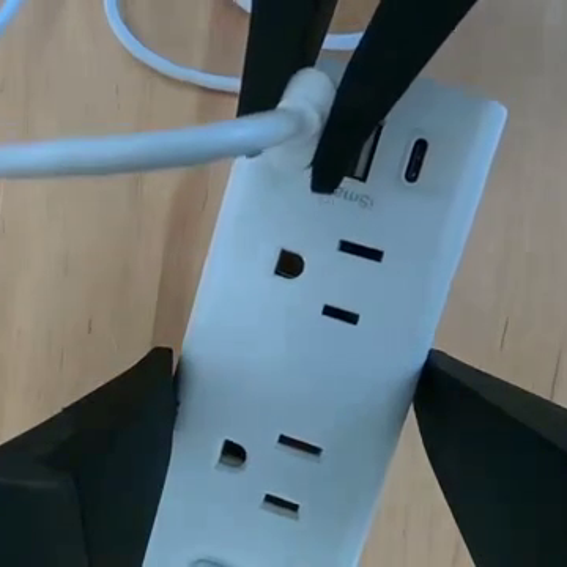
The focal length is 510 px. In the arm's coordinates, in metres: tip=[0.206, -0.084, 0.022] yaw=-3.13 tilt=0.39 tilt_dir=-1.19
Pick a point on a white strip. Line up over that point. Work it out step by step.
White strip: pixel (320, 329)
Going straight down, the gripper lands at: (285, 378)
Offset right in the picture ≈ 0.008 m
Offset up in the picture ≈ 0.012 m
Picture right, in the arm's axes = (cos(yaw), sin(yaw)) = (cos(-3.13), sin(-3.13)) = (-1.000, -0.012)
Picture up, in the arm's axes = (-sin(yaw), cos(yaw)) = (0.012, -1.000)
Move = offset right × picture right + offset up × picture up = 0.008 × (-1.000, -0.012) + 0.012 × (0.012, -1.000) = (-0.008, -0.012) m
New position = tip + move = (0.206, -0.084) + (-0.008, -0.012) = (0.198, -0.096) m
Length of the move = √((-0.008)² + (-0.012)²) = 0.014 m
Lined up to begin with (within 0.02 m)? 0.014 < 0.02, so yes
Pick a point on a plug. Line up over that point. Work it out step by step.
Plug: pixel (311, 96)
Going straight down, the gripper lands at: (285, 378)
Offset right in the picture ≈ 0.007 m
Offset up in the picture ≈ 0.047 m
Picture right, in the arm's axes = (cos(yaw), sin(yaw)) = (cos(-3.13), sin(-3.13)) = (-1.000, -0.012)
Picture up, in the arm's axes = (-sin(yaw), cos(yaw)) = (0.012, -1.000)
Move = offset right × picture right + offset up × picture up = 0.007 × (-1.000, -0.012) + 0.047 × (0.012, -1.000) = (-0.006, -0.047) m
New position = tip + move = (0.206, -0.084) + (-0.006, -0.047) = (0.200, -0.131) m
Length of the move = √((-0.006)² + (-0.047)²) = 0.047 m
Lined up to begin with (within 0.02 m)? 0.047 ≥ 0.02, so no
